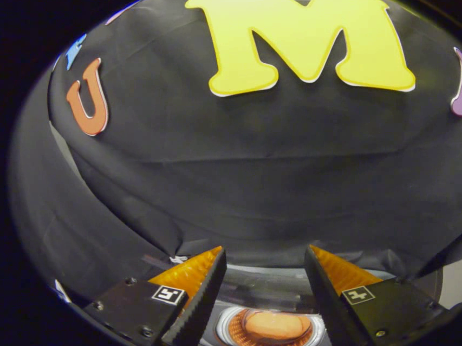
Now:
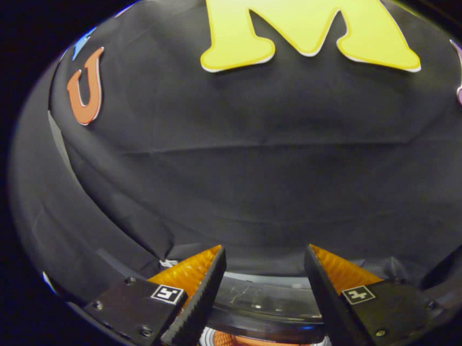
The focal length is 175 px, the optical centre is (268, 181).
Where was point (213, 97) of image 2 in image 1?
[221, 116]
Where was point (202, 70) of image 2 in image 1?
[211, 94]
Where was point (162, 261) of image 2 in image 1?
[172, 258]
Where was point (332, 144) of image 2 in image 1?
[329, 156]
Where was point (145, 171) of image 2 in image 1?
[157, 177]
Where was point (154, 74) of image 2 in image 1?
[160, 91]
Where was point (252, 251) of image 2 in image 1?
[258, 245]
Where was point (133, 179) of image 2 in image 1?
[144, 184]
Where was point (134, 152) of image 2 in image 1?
[145, 161]
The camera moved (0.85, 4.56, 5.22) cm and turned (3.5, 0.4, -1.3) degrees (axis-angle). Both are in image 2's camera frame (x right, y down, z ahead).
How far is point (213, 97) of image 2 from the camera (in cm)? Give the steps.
In image 1: (221, 116)
Lens distortion: too large to triangulate
Depth by eye ≈ 27.1 cm
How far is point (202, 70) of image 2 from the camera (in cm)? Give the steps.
In image 1: (211, 94)
Lens distortion: too large to triangulate
Depth by eye ≈ 22.9 cm
